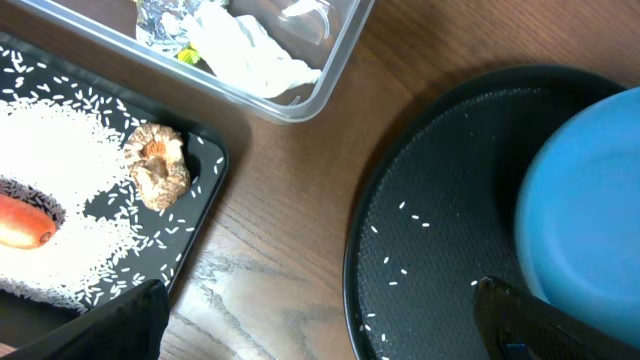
Is the carrot less than 0.6 m from the gripper's fingertips?

yes

